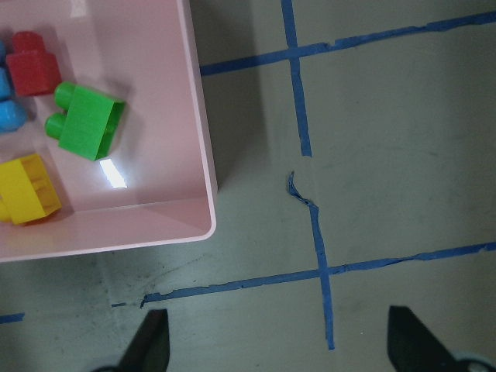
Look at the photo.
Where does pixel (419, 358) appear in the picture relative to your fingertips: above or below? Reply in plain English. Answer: Pixel (419, 358) appears below the fingertips in the picture.
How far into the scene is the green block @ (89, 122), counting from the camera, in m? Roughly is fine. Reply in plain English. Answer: The green block @ (89, 122) appears at a camera distance of 0.34m.
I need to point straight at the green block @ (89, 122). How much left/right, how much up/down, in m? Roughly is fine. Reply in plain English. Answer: The horizontal and vertical correction to target the green block @ (89, 122) is 0.17m left and 0.10m up.
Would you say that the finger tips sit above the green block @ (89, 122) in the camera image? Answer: No.
